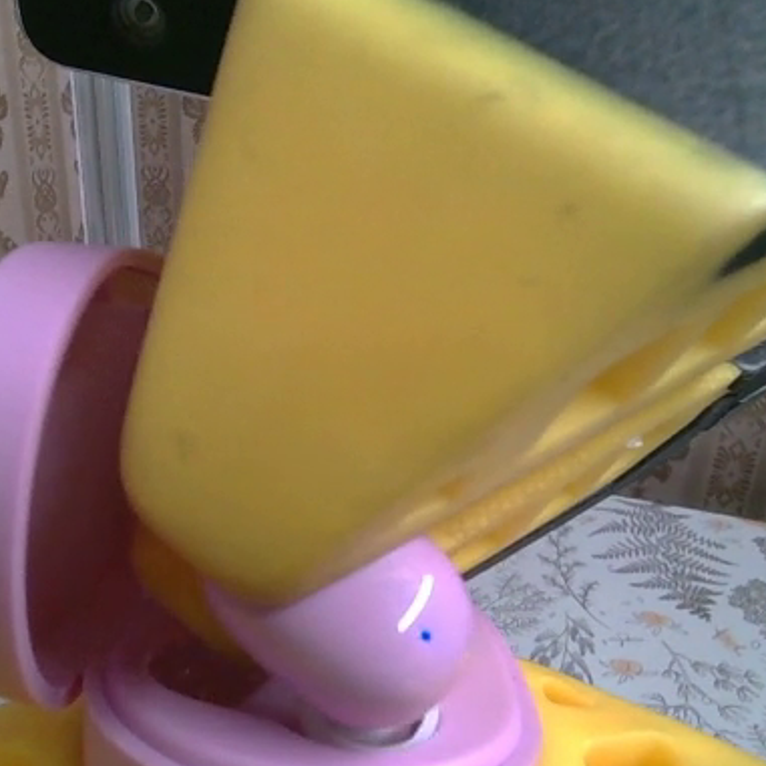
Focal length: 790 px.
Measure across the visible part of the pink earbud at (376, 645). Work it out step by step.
Actual size ≈ 1.5 cm
Edges: (266, 669), (472, 626)
Size in the image = √((472 − 266)² + (669 − 626)²) = 210 px
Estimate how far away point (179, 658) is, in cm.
6.6
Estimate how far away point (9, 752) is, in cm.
6.8
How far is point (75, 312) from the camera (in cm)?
5.5
